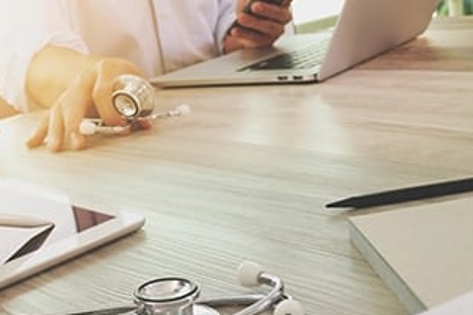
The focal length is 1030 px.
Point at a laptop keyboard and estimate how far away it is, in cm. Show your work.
Location: (295, 57)
Edge pixels: (243, 71), (328, 46)
Apparent size = √((328 − 243)² + (71 − 46)²) = 89 px
Real size ≈ 9.3 cm
Distance from the camera = focal length × real size / apparent size = 1030 × 9.3 / 89 = 107.6 cm
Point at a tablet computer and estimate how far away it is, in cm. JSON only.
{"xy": [25, 231], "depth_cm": 64.4}
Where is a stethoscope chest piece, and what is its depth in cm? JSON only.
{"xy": [168, 314], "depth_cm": 49.0}
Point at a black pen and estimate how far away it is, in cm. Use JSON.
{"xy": [467, 184], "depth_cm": 57.7}
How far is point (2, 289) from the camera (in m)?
0.577
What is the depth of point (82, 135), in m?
0.879
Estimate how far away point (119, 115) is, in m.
0.905
